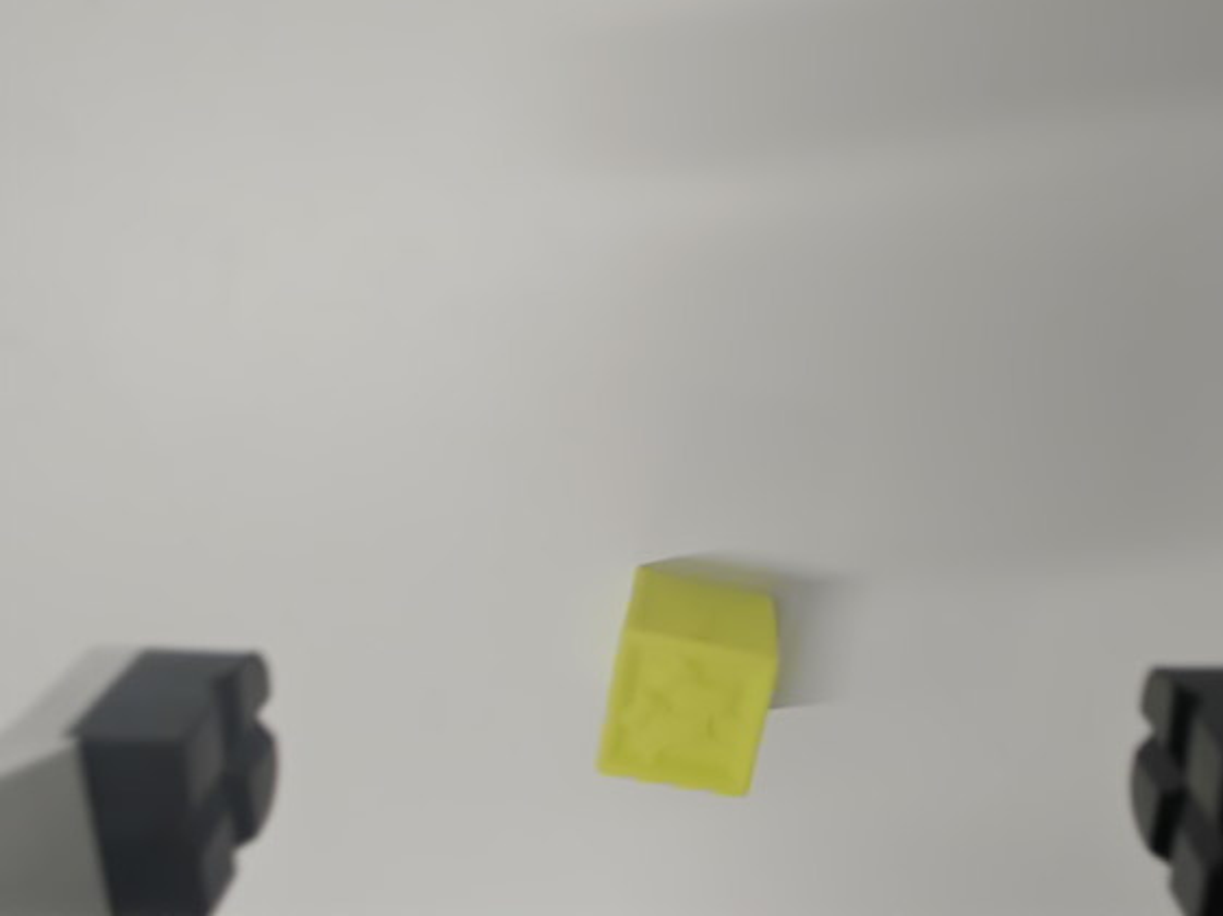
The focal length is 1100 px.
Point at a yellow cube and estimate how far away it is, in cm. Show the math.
Position in the image: (694, 683)
Edge pixels: (673, 784), (713, 580)
Span in the image = √((713 − 673)² + (784 − 580)²) = 208 px
Actual span ≈ 7.4 cm
Distance from the camera = focal length × actual span / span in the image = 1100 × 7.4 / 208 = 39.1 cm
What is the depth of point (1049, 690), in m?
0.435
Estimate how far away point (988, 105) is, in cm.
37.8
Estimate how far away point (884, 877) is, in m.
0.457
